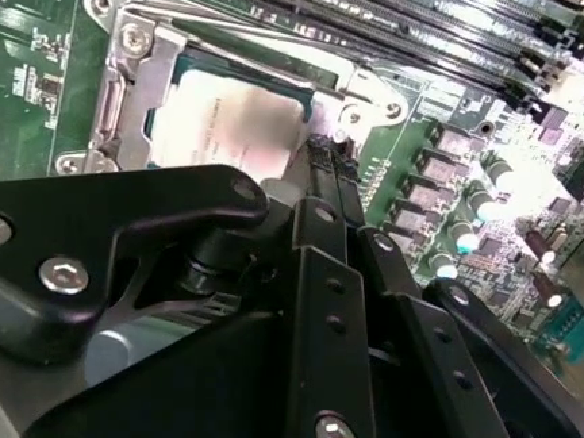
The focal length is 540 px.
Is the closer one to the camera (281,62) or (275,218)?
(275,218)

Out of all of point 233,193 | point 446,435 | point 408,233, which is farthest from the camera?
point 408,233

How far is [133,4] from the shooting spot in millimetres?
149

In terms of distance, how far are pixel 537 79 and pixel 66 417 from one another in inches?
5.86

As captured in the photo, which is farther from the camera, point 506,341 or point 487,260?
point 487,260

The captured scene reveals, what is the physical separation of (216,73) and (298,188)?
47 mm

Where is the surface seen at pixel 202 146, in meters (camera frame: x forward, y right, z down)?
(0.169, -0.028, -0.023)

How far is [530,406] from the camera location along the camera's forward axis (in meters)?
0.10

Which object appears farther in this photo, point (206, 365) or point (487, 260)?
point (487, 260)

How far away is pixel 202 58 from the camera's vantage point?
0.16 meters

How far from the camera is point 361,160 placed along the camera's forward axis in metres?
0.18

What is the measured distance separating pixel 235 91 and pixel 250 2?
26 mm

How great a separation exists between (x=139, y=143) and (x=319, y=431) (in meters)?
0.13

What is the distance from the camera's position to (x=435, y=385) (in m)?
0.08

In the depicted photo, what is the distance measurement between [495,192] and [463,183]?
0.040ft

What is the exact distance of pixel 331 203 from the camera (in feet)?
0.43

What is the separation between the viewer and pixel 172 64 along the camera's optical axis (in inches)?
6.13

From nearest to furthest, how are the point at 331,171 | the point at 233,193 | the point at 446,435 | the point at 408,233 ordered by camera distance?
the point at 446,435
the point at 233,193
the point at 331,171
the point at 408,233

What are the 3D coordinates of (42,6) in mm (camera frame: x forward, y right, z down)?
(152, -72, -62)

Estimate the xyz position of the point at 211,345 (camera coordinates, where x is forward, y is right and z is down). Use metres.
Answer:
(0.078, -0.012, 0.018)

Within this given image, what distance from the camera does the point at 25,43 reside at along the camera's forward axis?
15.8 centimetres

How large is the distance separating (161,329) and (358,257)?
12.6 cm

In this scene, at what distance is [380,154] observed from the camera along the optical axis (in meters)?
0.18
